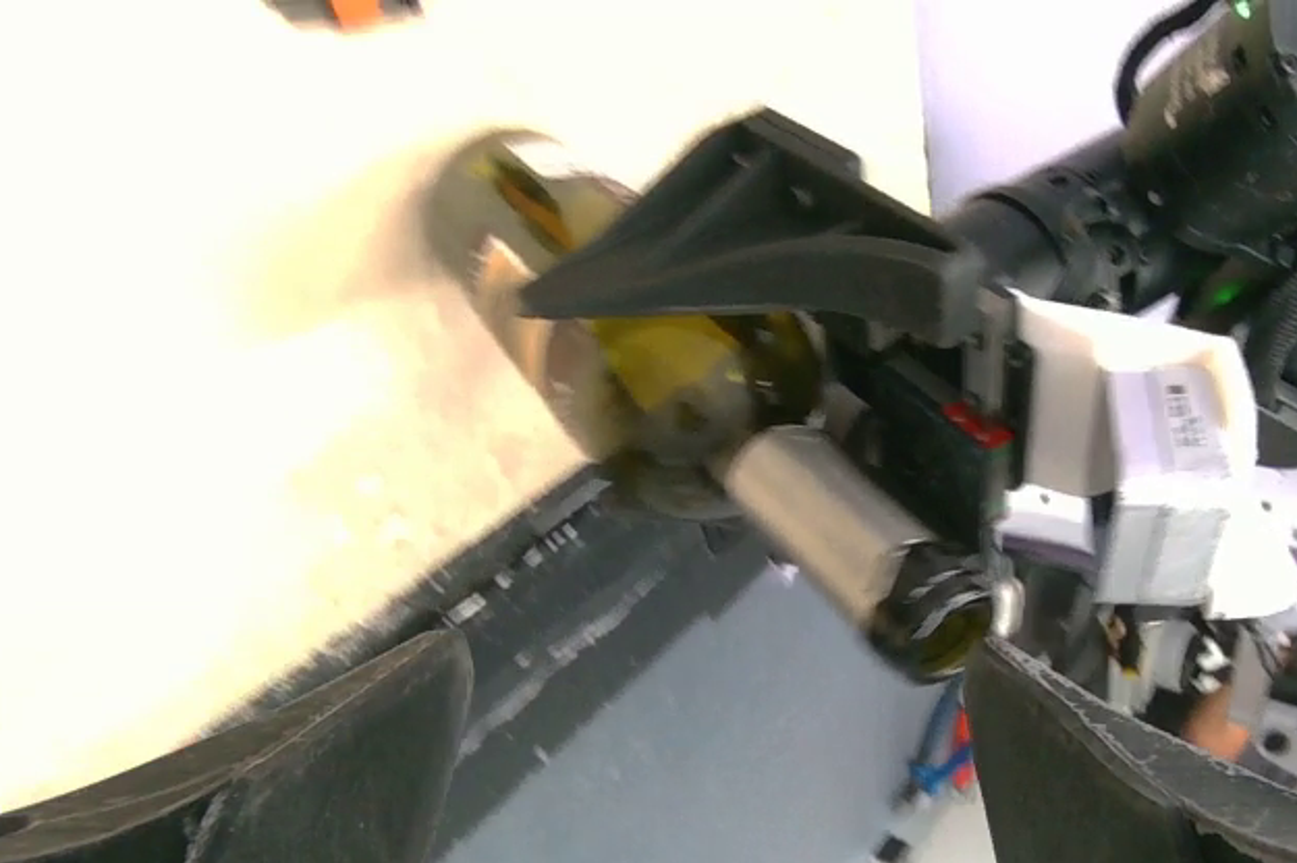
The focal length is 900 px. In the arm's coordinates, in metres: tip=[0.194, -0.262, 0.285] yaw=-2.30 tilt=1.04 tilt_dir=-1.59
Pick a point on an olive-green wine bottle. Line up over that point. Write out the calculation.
Olive-green wine bottle: pixel (667, 384)
Spot straight below the gripper: (113, 452)
Gap right in the image ≈ 0.071 m
Gap up in the image ≈ 0.031 m
Image right, in the arm's axes = (cos(yaw), sin(yaw)) = (cos(-2.30), sin(-2.30)) = (-0.666, -0.746)
Image up, in the arm's axes = (-sin(yaw), cos(yaw)) = (0.746, -0.666)
Move = gap right * image right + gap up * image up = 0.071 * (-0.666, -0.746) + 0.031 * (0.746, -0.666) = (-0.024, -0.074) m
Goal = tip + move = (0.194, -0.262) + (-0.024, -0.074) = (0.170, -0.336) m
Length of the move = sqrt((-0.024)^2 + (-0.074)^2) = 0.078 m
Already lined up (within 0.02 m)? 0.078 >= 0.02, so no
